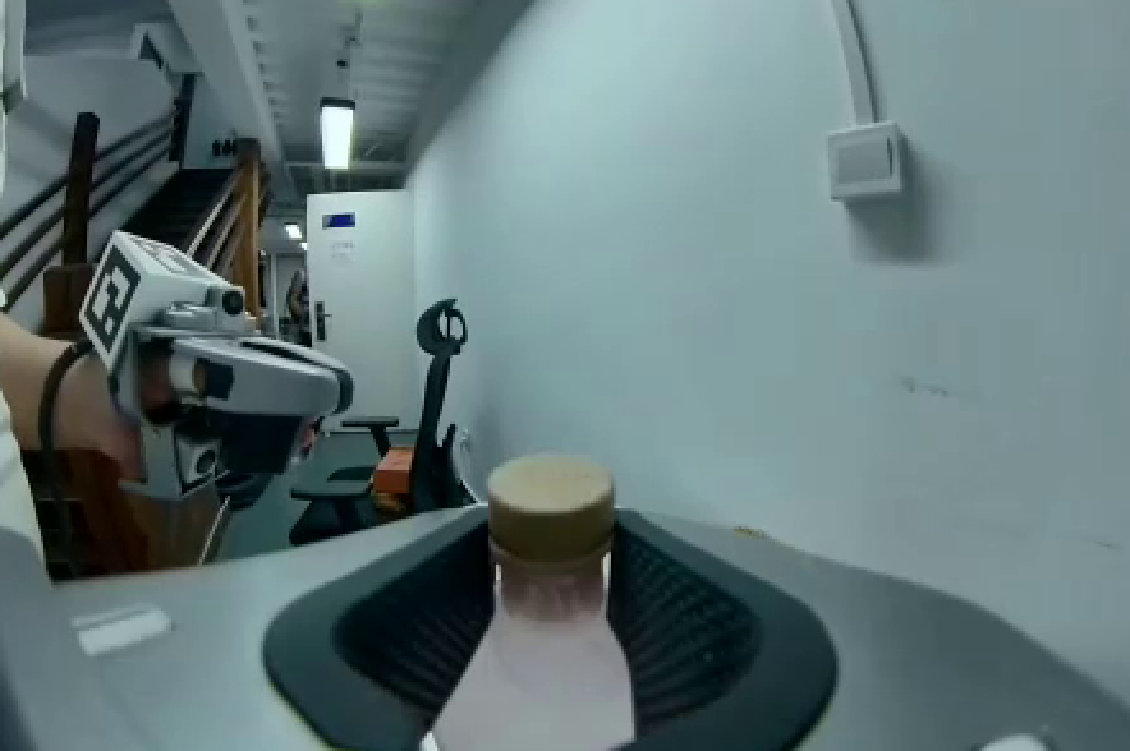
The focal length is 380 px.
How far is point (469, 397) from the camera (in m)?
1.912
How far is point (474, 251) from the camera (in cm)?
171.9
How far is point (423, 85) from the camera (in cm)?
245.5
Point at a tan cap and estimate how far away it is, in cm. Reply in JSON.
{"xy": [556, 501], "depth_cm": 9.1}
